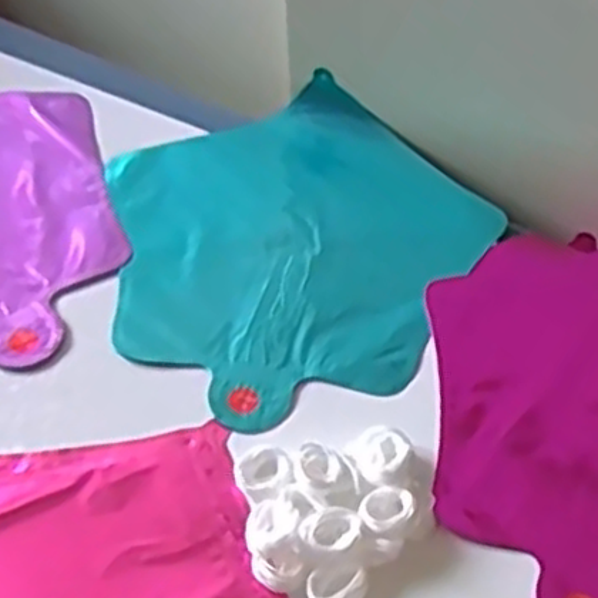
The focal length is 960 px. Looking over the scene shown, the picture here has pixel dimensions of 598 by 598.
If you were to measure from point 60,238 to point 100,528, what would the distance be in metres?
0.202

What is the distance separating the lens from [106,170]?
0.638 meters

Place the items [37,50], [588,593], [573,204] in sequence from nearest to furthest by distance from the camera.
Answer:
[588,593] → [573,204] → [37,50]

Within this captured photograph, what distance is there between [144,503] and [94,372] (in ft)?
0.295

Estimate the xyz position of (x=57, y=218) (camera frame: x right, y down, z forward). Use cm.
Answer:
(-14.4, -4.7, 60.4)

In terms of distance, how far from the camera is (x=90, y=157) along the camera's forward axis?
64.4 centimetres

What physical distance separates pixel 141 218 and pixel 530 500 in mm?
295

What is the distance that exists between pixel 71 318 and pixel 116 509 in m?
0.131

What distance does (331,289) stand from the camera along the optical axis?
0.560 m

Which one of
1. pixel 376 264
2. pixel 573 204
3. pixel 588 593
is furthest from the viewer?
pixel 573 204

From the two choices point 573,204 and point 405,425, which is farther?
point 573,204

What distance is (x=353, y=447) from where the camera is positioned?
0.478m

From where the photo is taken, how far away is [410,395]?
0.507m

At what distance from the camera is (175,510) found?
0.463 meters

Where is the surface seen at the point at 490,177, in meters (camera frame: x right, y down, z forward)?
(0.131, -0.083, 0.654)

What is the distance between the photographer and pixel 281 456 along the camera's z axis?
18.64 inches

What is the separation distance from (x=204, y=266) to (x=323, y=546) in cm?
20.8

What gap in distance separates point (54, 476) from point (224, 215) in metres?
0.203

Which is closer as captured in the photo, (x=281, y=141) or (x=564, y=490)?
(x=564, y=490)

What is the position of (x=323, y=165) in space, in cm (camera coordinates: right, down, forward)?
(1.7, -8.6, 63.9)

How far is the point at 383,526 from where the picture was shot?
436 mm

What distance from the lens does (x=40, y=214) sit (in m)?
0.609
